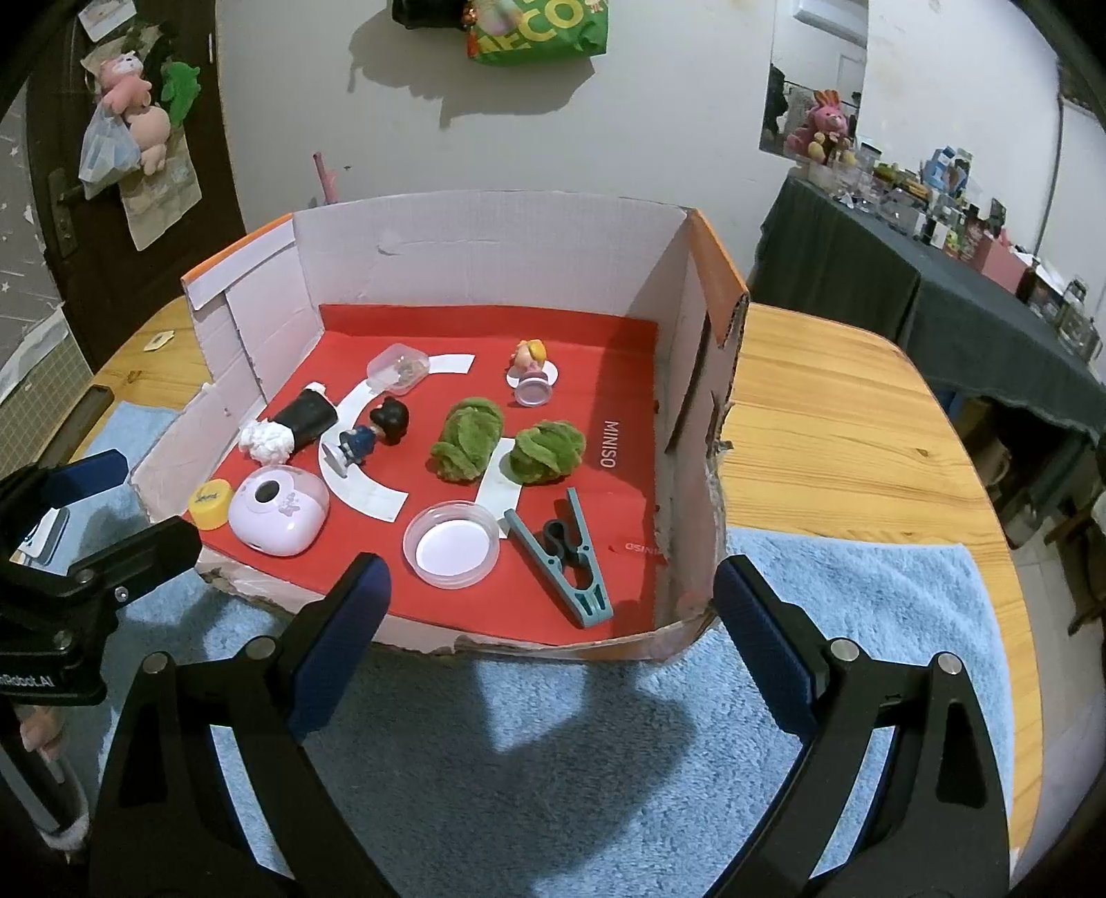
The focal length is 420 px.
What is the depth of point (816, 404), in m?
0.243
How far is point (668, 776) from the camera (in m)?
0.123
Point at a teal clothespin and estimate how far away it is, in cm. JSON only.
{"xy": [589, 603], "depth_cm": 15.6}
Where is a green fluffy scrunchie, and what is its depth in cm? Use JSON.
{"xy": [462, 450], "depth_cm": 18.7}
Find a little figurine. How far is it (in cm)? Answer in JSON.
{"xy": [389, 419], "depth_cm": 20.5}
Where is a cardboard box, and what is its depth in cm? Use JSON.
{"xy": [654, 263], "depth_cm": 20.4}
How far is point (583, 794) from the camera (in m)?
0.120
